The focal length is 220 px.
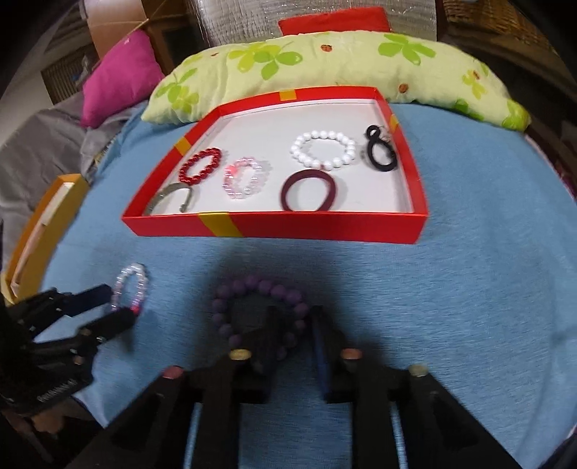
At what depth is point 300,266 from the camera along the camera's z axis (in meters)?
0.143

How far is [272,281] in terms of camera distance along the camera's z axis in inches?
5.45

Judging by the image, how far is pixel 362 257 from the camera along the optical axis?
0.451 feet

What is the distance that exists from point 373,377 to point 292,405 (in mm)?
59

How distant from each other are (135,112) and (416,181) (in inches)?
30.95

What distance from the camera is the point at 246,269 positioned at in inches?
5.87

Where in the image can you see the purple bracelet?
[257,310]

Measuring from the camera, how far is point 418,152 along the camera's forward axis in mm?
190

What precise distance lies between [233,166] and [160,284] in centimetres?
13.1

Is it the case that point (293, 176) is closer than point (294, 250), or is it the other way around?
point (294, 250)

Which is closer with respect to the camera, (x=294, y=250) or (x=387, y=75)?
(x=294, y=250)

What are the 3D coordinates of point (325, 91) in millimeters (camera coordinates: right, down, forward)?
(50, -246, 265)

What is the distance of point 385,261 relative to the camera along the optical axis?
0.437 feet

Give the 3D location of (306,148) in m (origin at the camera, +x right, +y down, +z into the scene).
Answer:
(0.015, -0.109, 0.210)

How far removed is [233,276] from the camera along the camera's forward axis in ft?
0.486

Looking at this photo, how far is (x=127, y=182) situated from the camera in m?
0.293

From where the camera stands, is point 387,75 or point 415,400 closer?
point 415,400

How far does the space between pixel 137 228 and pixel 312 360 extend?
0.650ft
